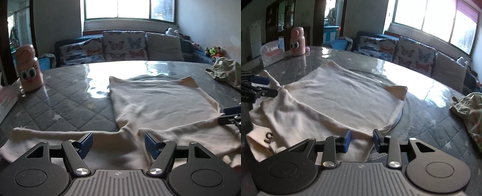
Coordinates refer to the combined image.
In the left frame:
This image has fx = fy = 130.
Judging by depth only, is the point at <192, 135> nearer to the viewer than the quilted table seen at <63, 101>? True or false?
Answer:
True.
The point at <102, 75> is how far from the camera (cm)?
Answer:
42.6cm.
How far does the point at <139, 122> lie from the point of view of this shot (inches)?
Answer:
8.8in.
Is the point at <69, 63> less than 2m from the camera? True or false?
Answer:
True.
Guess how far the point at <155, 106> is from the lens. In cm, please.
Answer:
27.0cm.
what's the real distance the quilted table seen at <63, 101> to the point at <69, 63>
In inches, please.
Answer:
53.4in.
